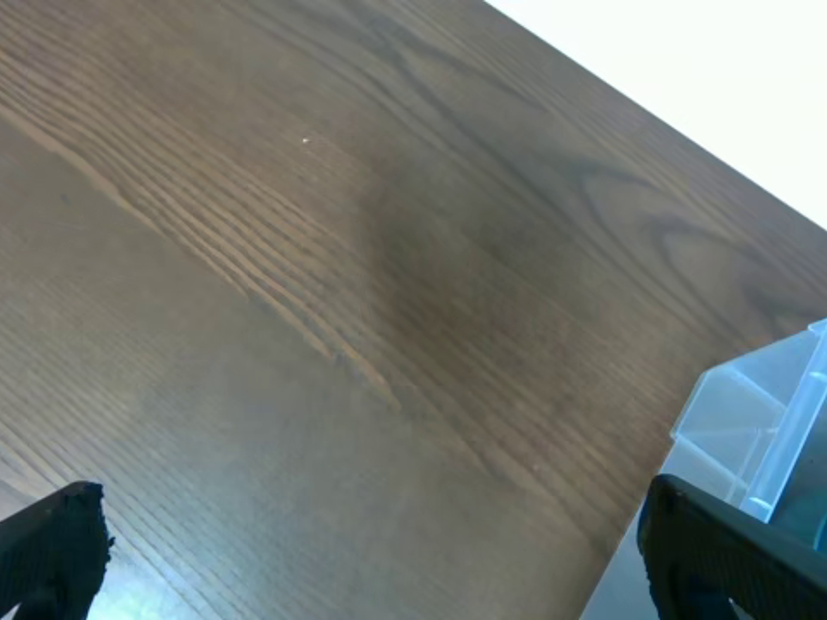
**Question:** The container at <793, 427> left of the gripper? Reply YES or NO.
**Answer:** NO

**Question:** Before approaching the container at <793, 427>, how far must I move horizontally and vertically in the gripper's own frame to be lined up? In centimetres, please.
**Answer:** right: 22.1 centimetres and down: 10.6 centimetres

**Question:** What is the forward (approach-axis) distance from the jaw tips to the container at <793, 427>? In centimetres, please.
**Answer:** 15.7 centimetres

